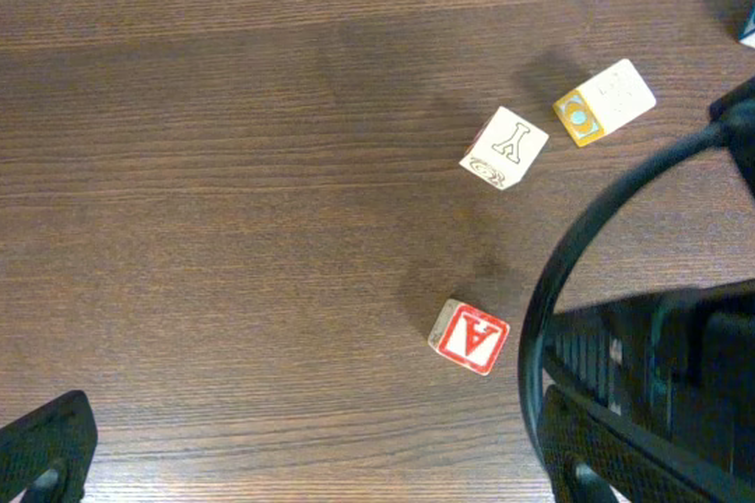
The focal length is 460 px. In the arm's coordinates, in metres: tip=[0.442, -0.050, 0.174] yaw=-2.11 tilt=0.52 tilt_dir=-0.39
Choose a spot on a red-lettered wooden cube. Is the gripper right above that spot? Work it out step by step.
Red-lettered wooden cube: at (469, 333)
Spot straight below the gripper: (343, 327)
Offset right in the picture ≈ 0.068 m
Offset up in the picture ≈ 0.001 m
Picture right, in the arm's axes = (cos(yaw), sin(yaw)) = (cos(-2.11), sin(-2.11)) = (-0.513, -0.858)
Picture up, in the arm's axes = (-sin(yaw), cos(yaw)) = (0.858, -0.513)
Move = offset right * picture right + offset up * picture up = 0.068 * (-0.513, -0.858) + 0.001 * (0.858, -0.513) = (-0.034, -0.059) m
New position = tip + move = (0.442, -0.050) + (-0.034, -0.059) = (0.408, -0.109) m
Length of the move = sqrt((-0.034)^2 + (-0.059)^2) = 0.068 m
Lined up (within 0.02 m)? 0.068 >= 0.02, so no
